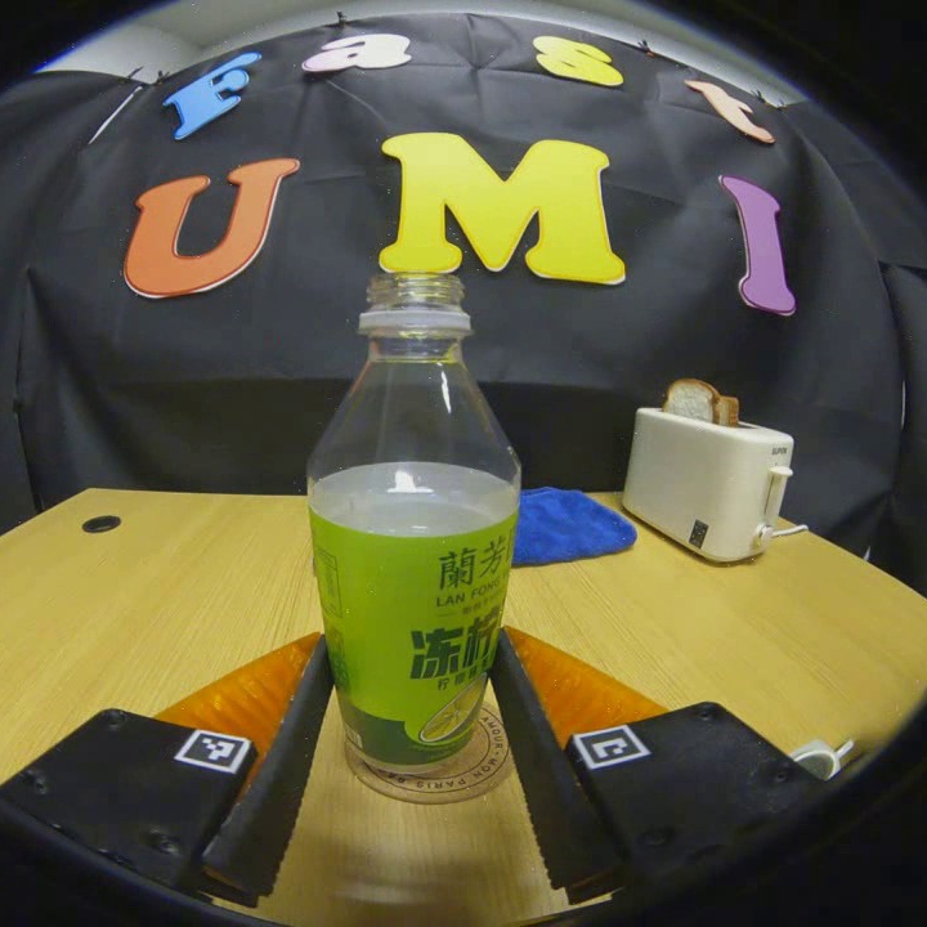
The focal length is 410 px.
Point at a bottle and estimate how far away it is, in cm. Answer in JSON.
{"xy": [415, 468], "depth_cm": 9.6}
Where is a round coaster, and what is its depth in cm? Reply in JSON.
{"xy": [478, 767], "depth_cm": 14.1}
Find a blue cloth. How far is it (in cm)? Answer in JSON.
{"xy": [569, 529], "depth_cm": 39.2}
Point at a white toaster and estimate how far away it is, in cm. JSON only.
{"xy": [707, 478], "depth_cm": 33.5}
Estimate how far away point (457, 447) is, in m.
0.099
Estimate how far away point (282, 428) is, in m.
0.529
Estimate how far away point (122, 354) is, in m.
0.493
